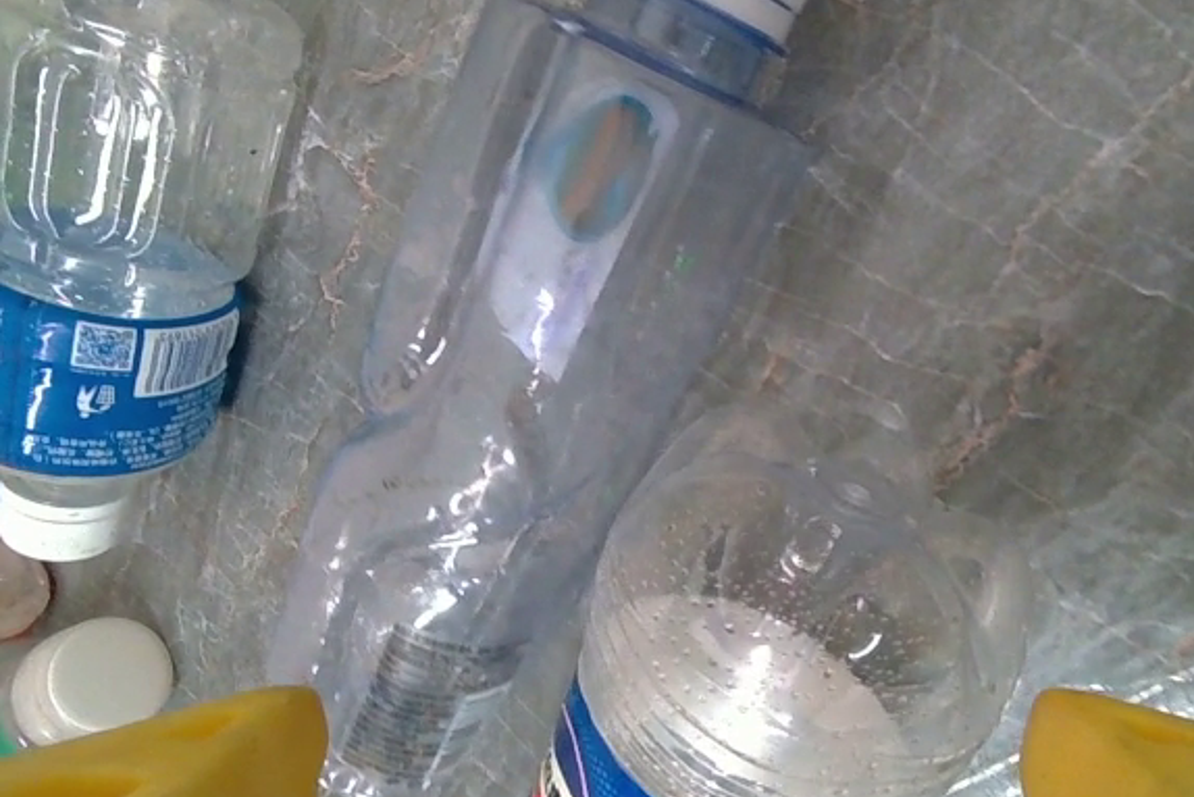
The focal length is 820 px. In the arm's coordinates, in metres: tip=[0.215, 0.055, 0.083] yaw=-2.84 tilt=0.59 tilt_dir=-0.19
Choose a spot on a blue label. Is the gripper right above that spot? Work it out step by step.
Blue label: pixel (105, 396)
Where the gripper would land: (730, 678)
Offset right in the image ≈ -0.169 m
Offset up in the image ≈ 0.023 m
Image right, in the arm's axes = (cos(yaw), sin(yaw)) = (cos(-2.84), sin(-2.84)) = (-0.955, -0.297)
Image up, in the arm's axes = (-sin(yaw), cos(yaw)) = (0.297, -0.955)
Move = offset right × image right + offset up × image up = -0.169 × (-0.955, -0.297) + 0.023 × (0.297, -0.955) = (0.168, 0.028) m
New position = tip + move = (0.215, 0.055) + (0.168, 0.028) = (0.383, 0.083) m
Distance to move = √(0.168² + 0.028²) = 0.170 m
Lined up (within 0.02 m)? 0.170 ≥ 0.02, so no
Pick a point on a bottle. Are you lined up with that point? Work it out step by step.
Bottle: pixel (146, 69)
Where the gripper would land: (730, 678)
Offset right in the image ≈ -0.137 m
Offset up in the image ≈ 0.092 m
Image right, in the arm's axes = (cos(yaw), sin(yaw)) = (cos(-2.84), sin(-2.84)) = (-0.955, -0.297)
Image up, in the arm's axes = (-sin(yaw), cos(yaw)) = (0.297, -0.955)
Move = offset right × image right + offset up × image up = -0.137 × (-0.955, -0.297) + 0.092 × (0.297, -0.955) = (0.158, -0.047) m
New position = tip + move = (0.215, 0.055) + (0.158, -0.047) = (0.373, 0.008) m
Distance to move = √(0.158² + (-0.047)²) = 0.165 m
Lined up (within 0.02 m)? 0.165 ≥ 0.02, so no
